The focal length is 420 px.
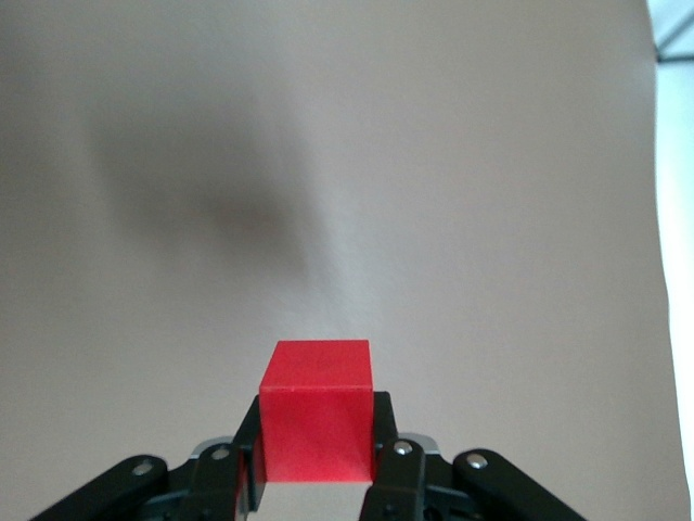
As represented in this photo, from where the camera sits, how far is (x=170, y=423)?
30.5cm

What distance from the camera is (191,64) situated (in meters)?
0.280

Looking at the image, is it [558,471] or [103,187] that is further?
[558,471]

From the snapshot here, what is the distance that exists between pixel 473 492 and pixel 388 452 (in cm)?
2.4

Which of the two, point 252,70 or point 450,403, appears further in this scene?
point 450,403

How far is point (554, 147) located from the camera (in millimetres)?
324

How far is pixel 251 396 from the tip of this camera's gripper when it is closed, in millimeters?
165

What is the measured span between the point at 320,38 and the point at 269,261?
16.0cm

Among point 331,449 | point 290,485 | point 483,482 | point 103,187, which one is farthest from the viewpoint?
point 290,485

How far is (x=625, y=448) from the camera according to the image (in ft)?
1.190

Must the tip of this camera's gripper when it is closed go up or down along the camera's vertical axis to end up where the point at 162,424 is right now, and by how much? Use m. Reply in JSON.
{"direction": "down", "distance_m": 0.059}

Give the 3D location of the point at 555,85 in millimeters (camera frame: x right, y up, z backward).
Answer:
(158, 136, -319)

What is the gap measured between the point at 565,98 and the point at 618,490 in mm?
338

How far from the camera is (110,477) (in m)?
0.105

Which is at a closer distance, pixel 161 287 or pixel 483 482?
pixel 483 482

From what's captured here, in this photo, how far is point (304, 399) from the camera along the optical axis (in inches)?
4.91

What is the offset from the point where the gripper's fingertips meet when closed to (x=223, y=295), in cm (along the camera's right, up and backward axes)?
(-7.9, 3.6, -13.7)

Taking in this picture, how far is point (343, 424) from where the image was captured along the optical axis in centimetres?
12.6

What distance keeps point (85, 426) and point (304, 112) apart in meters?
0.271

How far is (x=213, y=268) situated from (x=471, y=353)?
0.208 m

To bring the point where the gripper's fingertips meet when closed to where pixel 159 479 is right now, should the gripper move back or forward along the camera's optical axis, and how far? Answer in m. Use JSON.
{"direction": "back", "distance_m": 0.057}

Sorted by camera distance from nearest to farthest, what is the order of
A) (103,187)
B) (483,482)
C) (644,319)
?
1. (483,482)
2. (103,187)
3. (644,319)

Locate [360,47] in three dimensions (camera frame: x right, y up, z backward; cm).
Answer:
(0.8, 15.2, -29.5)

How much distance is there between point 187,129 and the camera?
28.4cm

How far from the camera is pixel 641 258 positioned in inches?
13.60

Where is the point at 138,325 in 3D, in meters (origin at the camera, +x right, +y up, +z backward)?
(-0.149, -0.044, -0.294)

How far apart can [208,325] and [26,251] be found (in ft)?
0.421
